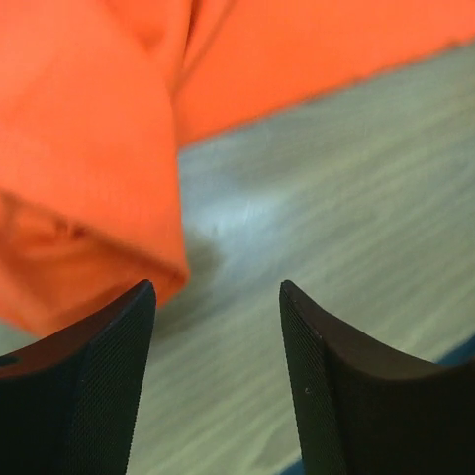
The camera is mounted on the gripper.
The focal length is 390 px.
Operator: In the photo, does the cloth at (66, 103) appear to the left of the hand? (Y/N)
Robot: Y
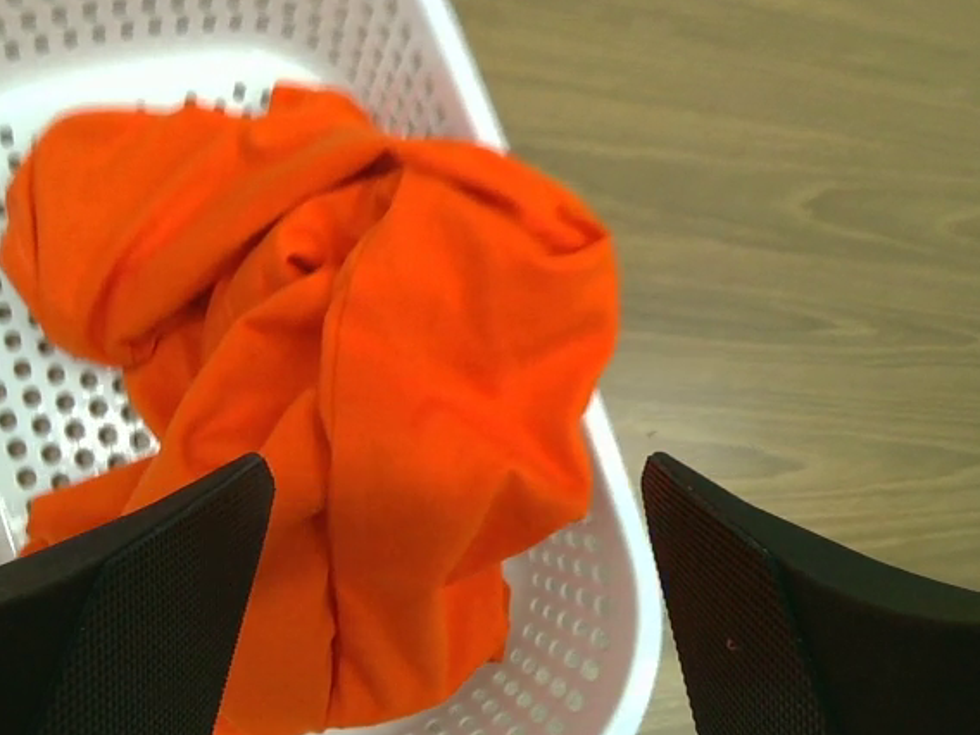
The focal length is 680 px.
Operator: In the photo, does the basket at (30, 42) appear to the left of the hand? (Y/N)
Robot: Y
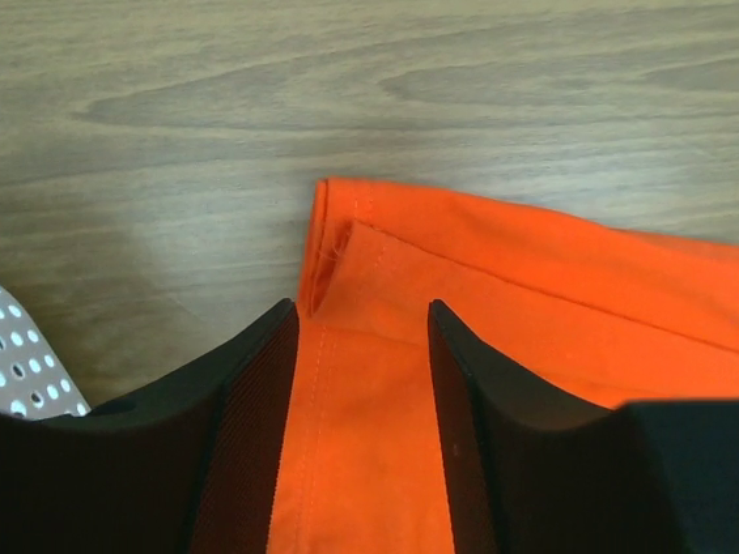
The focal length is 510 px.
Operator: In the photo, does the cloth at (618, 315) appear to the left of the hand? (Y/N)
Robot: N
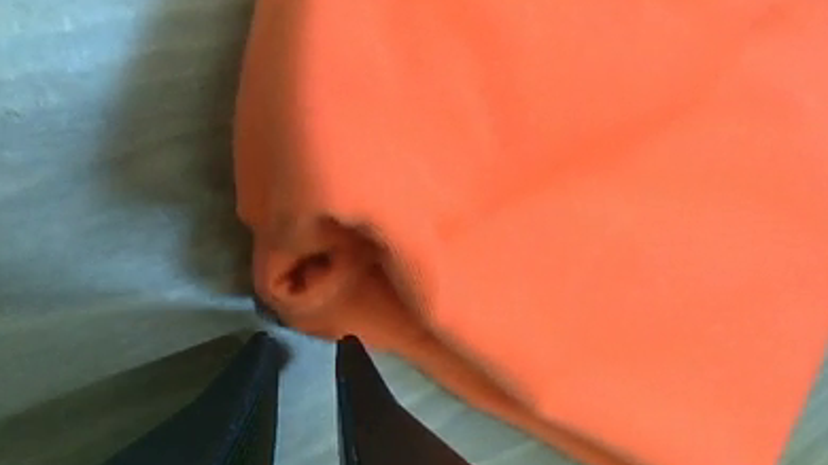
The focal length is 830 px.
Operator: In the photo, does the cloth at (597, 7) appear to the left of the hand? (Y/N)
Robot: N
